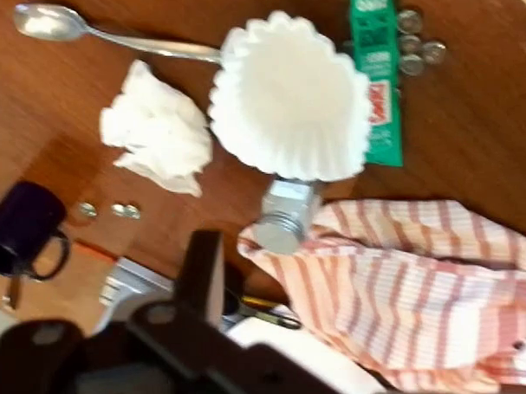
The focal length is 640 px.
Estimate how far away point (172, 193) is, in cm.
74.0
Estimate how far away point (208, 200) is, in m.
0.726
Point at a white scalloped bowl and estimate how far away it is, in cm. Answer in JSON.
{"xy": [289, 110], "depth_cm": 57.7}
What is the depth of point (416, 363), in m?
0.637
